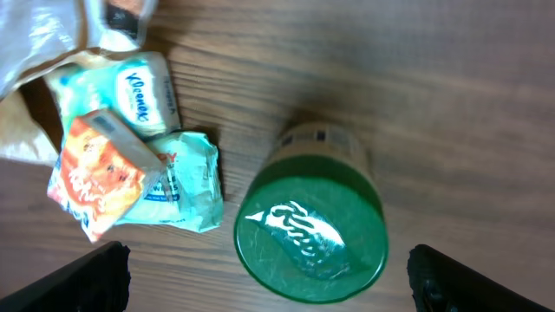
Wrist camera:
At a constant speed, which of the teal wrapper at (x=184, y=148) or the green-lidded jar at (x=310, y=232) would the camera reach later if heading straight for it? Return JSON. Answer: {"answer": "the teal wrapper"}
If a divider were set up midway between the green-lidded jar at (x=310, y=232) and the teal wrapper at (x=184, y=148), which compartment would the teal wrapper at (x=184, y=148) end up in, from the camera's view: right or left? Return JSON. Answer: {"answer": "left"}
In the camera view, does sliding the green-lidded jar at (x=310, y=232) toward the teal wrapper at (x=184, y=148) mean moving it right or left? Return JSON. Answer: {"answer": "left"}
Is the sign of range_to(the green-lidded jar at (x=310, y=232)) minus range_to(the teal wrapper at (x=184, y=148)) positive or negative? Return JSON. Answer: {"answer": "negative"}
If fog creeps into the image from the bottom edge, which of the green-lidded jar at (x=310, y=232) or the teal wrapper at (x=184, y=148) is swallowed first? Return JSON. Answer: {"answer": "the green-lidded jar"}
